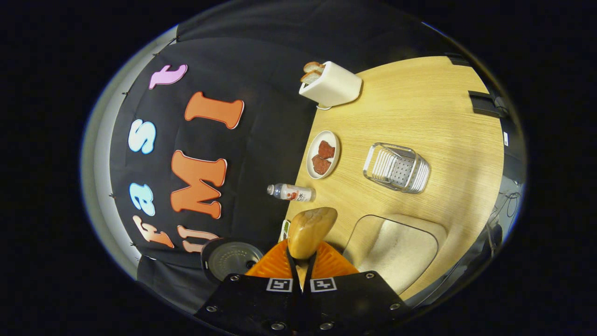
1. camera to the surface at column 393, row 200 distance pls
Answer in inches. A rough figure will do. Just the number.
11
2. camera to the surface at column 297, row 92 distance pls
Answer in inches. A rough figure will do. Just the number.
27
3. camera to the surface at column 226, row 115 distance pls
Answer in inches. A rough figure will do. Just the number.
24
